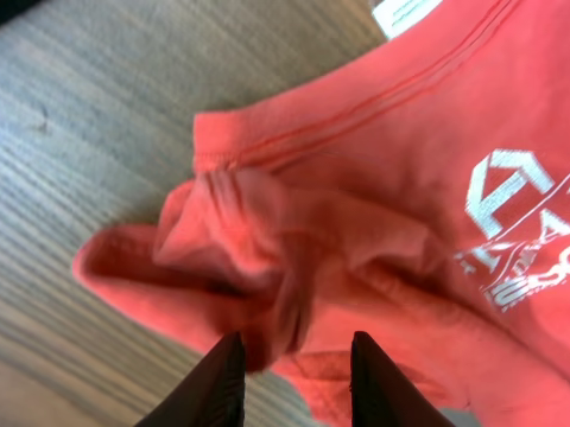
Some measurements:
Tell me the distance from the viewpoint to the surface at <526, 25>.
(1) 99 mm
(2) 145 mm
2

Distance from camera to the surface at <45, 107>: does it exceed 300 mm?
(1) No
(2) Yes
1

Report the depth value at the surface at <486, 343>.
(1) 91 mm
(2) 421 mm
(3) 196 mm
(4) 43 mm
3

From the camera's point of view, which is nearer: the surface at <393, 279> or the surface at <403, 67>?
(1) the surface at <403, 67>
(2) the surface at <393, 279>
1

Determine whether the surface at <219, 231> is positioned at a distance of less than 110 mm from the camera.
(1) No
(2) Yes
1

